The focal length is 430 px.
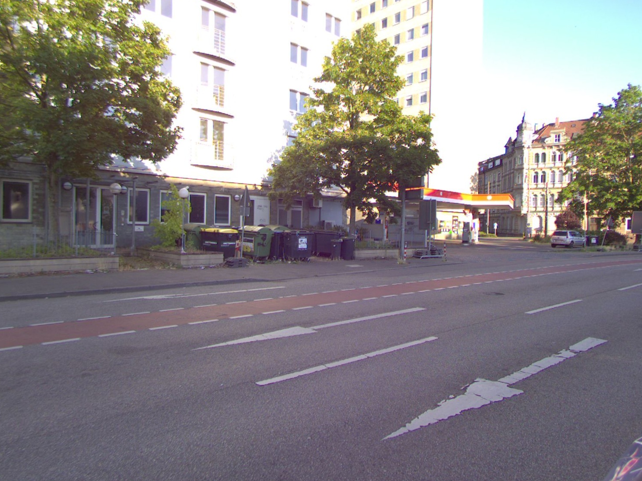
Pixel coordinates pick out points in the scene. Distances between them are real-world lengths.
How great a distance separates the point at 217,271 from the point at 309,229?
8.35 m

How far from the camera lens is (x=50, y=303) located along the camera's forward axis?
28.5 ft

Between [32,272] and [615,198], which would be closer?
[32,272]

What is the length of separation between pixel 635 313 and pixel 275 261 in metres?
12.5

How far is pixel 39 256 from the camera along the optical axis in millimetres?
12110

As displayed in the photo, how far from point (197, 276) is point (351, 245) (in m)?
9.12

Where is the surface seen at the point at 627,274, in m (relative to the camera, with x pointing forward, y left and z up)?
(16.22, -11.16, -1.17)

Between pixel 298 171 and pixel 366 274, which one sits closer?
pixel 366 274

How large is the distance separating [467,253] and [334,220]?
27.8ft

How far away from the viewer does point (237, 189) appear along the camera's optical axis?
76.8 feet

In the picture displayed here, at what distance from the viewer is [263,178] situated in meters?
24.7

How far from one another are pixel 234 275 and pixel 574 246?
34.7 meters

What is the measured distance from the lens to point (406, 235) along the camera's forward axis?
2601 cm

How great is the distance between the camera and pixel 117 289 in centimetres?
1078

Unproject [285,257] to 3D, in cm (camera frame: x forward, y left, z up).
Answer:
(1904, 160, -72)

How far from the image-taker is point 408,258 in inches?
862

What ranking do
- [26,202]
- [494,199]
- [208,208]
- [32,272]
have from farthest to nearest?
[494,199]
[208,208]
[26,202]
[32,272]

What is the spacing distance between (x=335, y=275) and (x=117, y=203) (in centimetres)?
1085

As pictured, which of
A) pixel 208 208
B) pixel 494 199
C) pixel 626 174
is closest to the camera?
pixel 208 208

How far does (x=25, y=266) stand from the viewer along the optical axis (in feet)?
39.0

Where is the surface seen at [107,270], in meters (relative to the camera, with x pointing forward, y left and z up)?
(13.20, 6.70, -0.90)

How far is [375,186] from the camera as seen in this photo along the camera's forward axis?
2412 centimetres

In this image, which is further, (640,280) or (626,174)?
(626,174)
